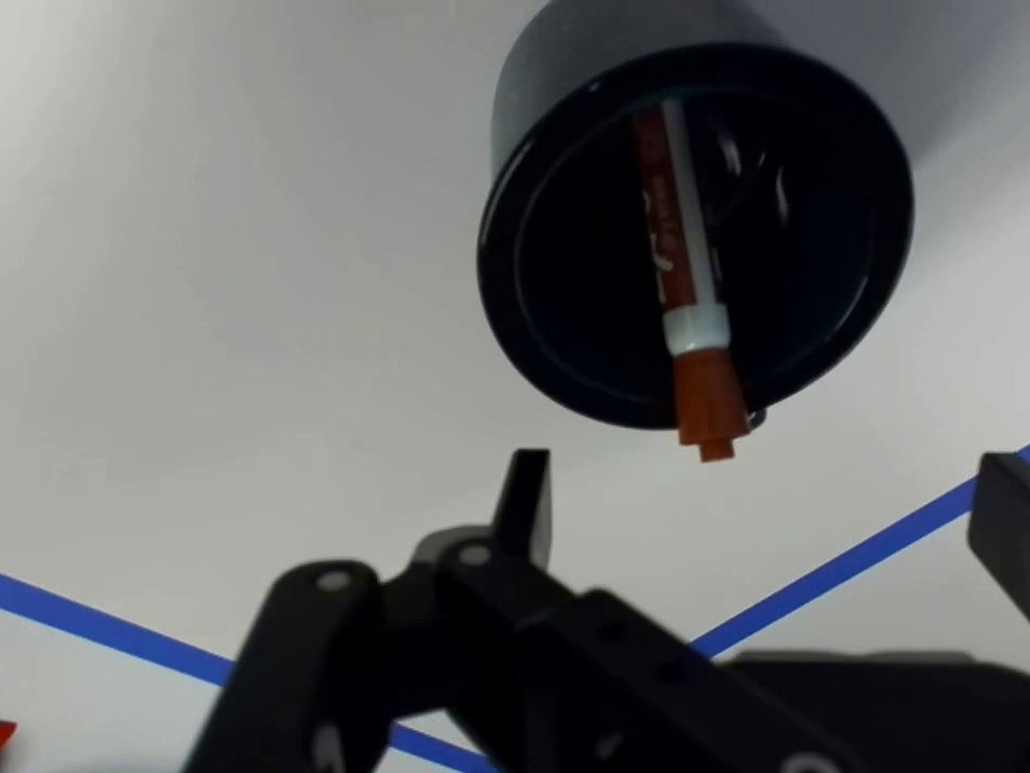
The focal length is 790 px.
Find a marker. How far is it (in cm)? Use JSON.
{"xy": [711, 406], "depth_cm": 20.2}
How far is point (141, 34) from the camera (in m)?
0.221
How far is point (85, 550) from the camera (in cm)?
34.8
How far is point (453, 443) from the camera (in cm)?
33.6
